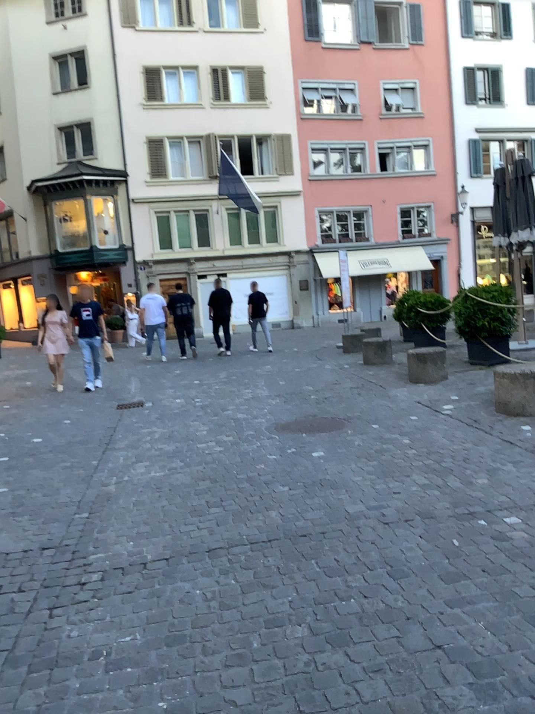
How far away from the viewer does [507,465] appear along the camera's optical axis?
3.97 metres

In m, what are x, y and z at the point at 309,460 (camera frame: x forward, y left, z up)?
(4.49, -0.32, -0.84)

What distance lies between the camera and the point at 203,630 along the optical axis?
7.63ft

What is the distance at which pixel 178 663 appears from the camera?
6.99 ft

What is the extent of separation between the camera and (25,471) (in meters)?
4.89

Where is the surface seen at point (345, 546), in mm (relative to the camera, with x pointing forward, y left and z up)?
(2936, -390, -971)

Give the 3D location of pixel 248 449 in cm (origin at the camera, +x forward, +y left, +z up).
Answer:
(498, 15, -83)

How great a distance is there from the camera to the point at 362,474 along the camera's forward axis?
4043 mm

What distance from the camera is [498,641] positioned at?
2.08 meters

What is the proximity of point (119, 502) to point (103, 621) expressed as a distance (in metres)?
1.54

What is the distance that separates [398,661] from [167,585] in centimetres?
115

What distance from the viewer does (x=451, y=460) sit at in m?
4.17

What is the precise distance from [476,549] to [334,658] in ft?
3.46

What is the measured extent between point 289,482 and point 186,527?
87 cm

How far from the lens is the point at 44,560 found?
124 inches

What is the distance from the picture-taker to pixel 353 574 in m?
2.64
